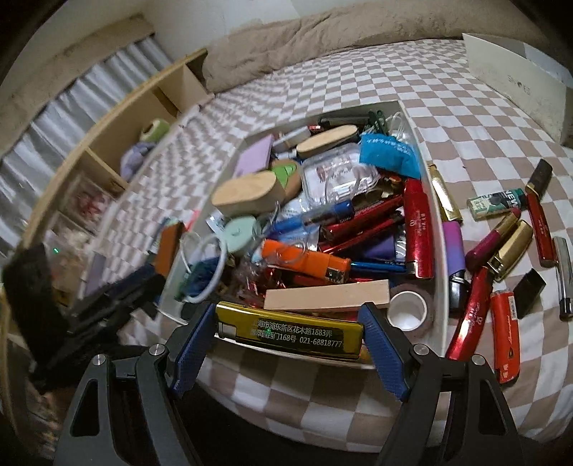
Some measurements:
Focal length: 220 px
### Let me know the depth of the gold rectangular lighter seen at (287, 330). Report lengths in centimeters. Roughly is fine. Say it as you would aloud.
ten centimetres

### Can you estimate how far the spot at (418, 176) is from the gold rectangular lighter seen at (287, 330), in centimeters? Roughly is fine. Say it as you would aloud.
nineteen centimetres

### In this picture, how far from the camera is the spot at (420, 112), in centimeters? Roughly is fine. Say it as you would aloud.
twenty-six centimetres

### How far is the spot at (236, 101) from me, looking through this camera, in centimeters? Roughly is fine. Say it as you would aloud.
sixty-eight centimetres

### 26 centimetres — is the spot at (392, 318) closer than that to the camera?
yes

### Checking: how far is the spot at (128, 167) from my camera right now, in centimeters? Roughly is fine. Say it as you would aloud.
sixty-seven centimetres

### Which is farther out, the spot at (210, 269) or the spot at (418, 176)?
the spot at (210, 269)

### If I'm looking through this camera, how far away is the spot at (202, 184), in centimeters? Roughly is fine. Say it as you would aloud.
forty-three centimetres

